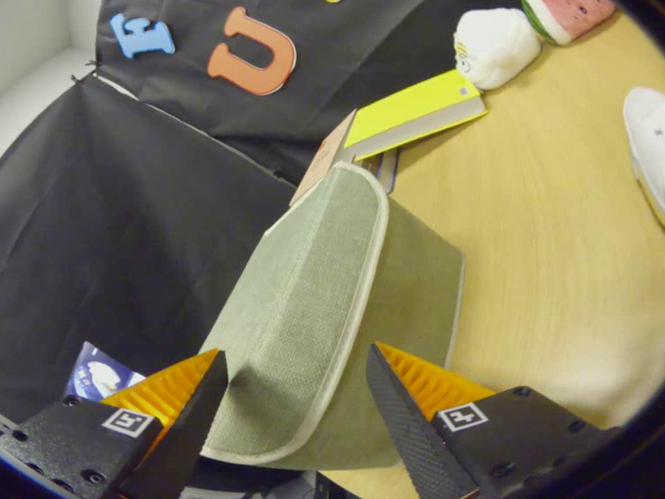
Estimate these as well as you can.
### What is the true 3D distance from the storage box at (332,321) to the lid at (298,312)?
About 2.0 centimeters

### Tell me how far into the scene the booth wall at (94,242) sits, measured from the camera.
About 79.8 centimeters

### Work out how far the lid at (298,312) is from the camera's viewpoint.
About 14.9 centimeters

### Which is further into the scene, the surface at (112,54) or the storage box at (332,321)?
The surface at (112,54)

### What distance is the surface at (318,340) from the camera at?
About 14.6 centimeters

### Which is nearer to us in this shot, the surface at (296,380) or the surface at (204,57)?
The surface at (296,380)

